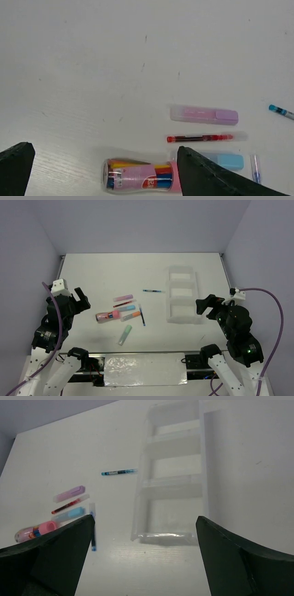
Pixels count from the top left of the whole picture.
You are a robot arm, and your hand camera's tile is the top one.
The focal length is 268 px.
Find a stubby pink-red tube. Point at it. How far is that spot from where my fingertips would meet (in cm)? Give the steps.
Where the fingertips would meet: pixel (103, 151), depth ≈ 14.9 cm
Stubby pink-red tube: pixel (140, 176), depth ≈ 35.7 cm
Forward = object depth - fingertip depth = 35.7 - 14.9 = 20.8 cm
Right of the fingertips ≈ 4.1 cm
Down from the fingertips ≈ 5.8 cm
Distance = √(forward² + right² + down²) = √(20.8² + 4.1² + 5.8²) = 22.0 cm
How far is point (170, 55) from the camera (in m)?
0.47
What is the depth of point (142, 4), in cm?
48.6
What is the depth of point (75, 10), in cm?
45.8
